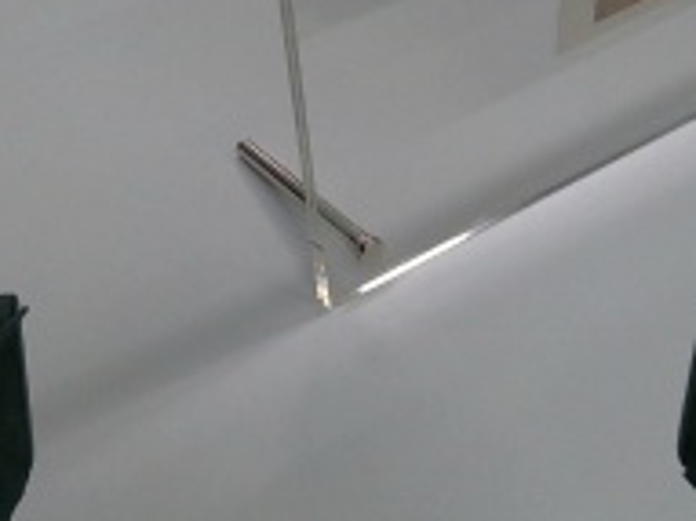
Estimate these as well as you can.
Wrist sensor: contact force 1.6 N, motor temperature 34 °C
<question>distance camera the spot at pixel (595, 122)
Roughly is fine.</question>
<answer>0.28 metres from the camera.</answer>
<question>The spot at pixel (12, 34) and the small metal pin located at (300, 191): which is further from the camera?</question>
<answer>I'd go with the spot at pixel (12, 34).</answer>
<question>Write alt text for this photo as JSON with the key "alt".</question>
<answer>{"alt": "A thin metal rod lying on a pale grey surface beside clear panel edges, with dark gripper fingers at both sides"}</answer>
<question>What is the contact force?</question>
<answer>The contact force is 1.6 N.</answer>
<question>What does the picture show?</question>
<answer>A shiny, slim metal cylinder lies on a pale grey surface next to the corner of what looks like a clear panel, with dark gripper tips at the sides.</answer>
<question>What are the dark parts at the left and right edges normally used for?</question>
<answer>Gripping and holding objects</answer>
